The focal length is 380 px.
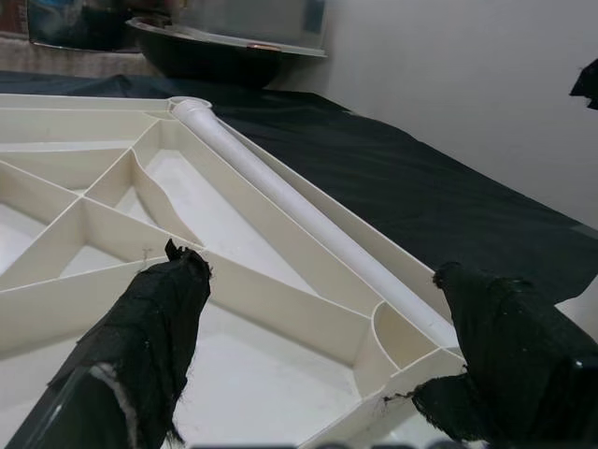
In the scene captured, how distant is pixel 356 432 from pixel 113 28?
1.076m

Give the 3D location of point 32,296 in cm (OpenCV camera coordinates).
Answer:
(-13.1, 3.4, 18.1)

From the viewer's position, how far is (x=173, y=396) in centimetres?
7.6

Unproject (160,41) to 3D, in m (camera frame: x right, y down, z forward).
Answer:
(-0.291, -0.374, 0.764)

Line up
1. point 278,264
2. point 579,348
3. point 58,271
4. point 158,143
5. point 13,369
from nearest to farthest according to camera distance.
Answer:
point 579,348 → point 13,369 → point 58,271 → point 278,264 → point 158,143

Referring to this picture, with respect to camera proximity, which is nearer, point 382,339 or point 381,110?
point 382,339

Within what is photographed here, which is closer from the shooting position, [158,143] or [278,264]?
[278,264]

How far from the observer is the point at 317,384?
0.187 m

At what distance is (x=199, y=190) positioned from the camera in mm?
340

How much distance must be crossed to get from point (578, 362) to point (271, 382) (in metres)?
0.149

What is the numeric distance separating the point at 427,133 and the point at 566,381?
0.707 m

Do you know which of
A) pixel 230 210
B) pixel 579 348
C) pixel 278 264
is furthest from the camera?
pixel 230 210

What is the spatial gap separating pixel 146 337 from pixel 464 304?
0.071m

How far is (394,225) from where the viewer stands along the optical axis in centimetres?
37.2

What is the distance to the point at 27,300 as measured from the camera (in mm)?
180

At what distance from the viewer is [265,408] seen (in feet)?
0.564

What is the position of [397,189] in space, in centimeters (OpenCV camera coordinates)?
(11.5, -4.5, 46.7)

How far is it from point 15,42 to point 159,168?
0.753 meters

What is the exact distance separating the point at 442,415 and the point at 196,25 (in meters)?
0.855

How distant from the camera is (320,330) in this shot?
0.202 meters

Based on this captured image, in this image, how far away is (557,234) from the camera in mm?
464

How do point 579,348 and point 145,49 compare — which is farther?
point 145,49

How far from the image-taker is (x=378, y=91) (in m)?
0.783
